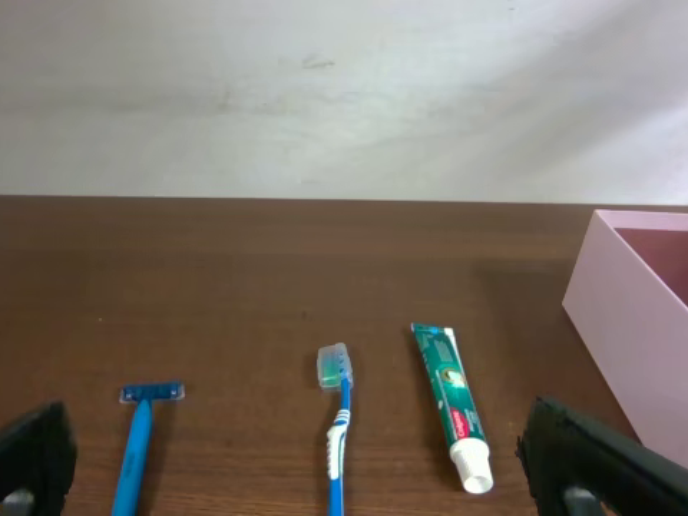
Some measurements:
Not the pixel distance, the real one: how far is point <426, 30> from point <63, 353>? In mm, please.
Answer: 490 millimeters
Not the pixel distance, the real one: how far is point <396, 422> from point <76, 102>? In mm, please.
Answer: 550 millimeters
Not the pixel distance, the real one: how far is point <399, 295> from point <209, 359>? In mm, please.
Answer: 179 millimeters
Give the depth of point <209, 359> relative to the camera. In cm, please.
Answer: 35.0 centimeters
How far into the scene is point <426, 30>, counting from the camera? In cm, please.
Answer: 53.0 centimeters
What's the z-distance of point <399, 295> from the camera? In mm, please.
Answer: 433 millimeters
